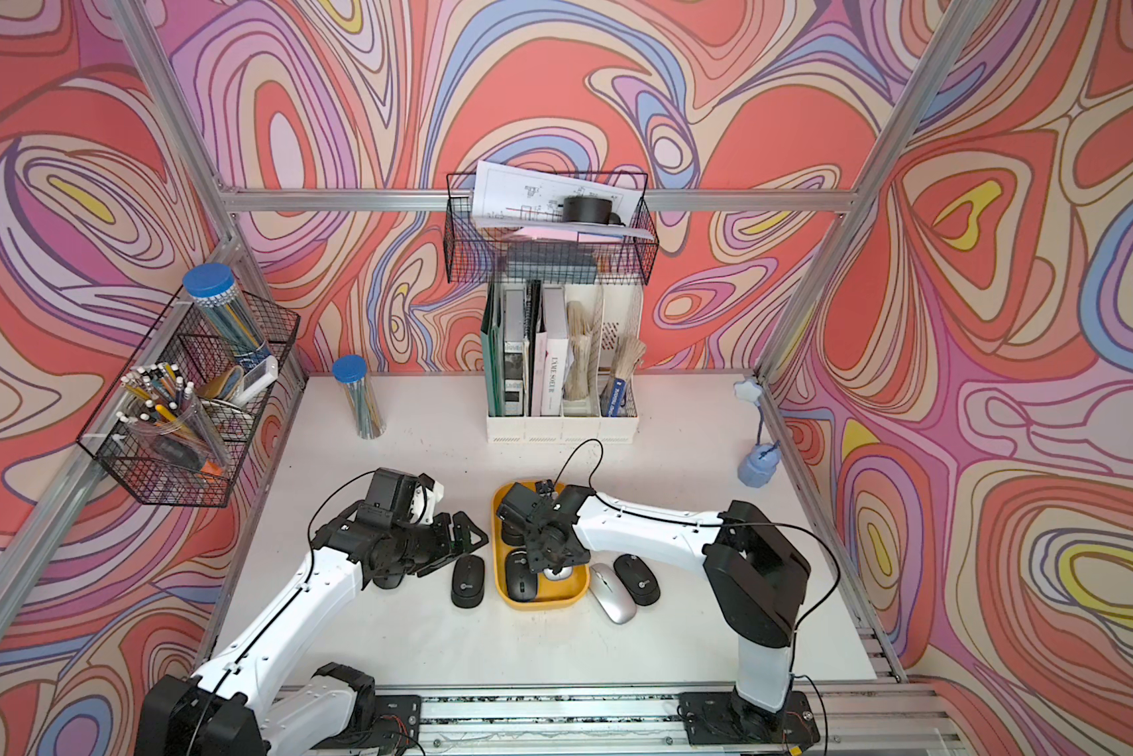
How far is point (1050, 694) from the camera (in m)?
0.606
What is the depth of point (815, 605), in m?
0.517
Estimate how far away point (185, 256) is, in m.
0.835
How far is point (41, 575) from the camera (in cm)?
54.2
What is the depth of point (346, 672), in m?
0.678
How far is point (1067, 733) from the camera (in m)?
0.591
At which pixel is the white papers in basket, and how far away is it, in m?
(501, 193), 0.868 m
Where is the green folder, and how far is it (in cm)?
(493, 338), 88.5 cm
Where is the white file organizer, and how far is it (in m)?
(562, 362), 0.964 m
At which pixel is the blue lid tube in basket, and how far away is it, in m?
(213, 288), 0.704 m
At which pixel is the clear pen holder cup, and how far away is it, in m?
(157, 399), 0.610 m
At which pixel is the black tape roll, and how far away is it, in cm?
(576, 209), 84.2 cm
